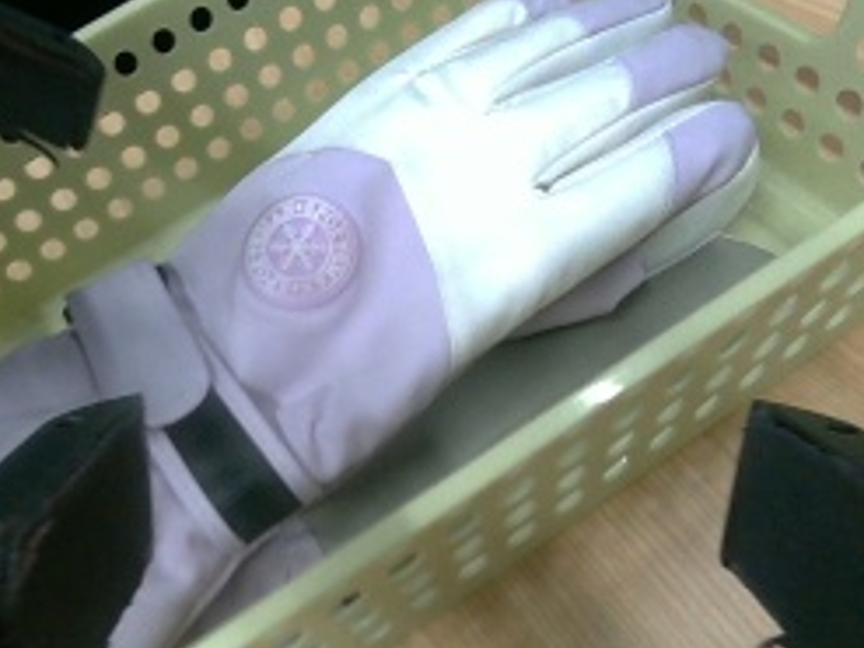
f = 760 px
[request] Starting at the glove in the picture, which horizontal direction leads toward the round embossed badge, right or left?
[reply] left
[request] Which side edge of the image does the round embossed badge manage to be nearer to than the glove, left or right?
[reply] left
